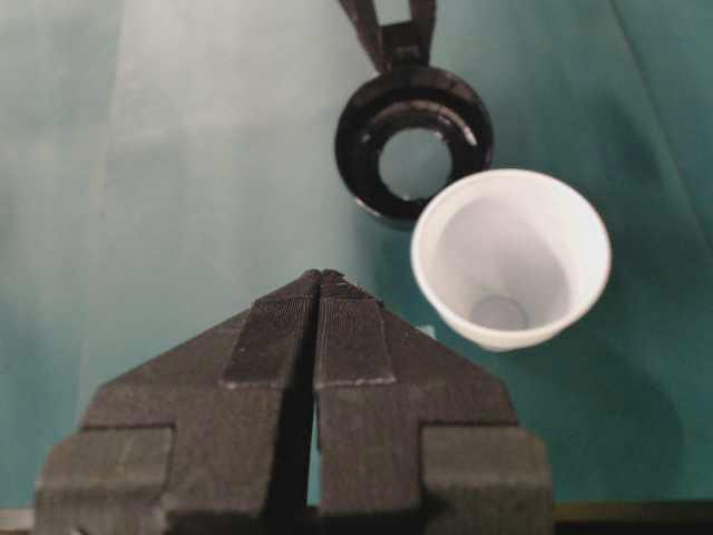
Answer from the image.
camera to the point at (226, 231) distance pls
41.3 centimetres
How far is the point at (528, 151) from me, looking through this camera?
40.6 centimetres
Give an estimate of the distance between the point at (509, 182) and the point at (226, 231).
16.9 centimetres
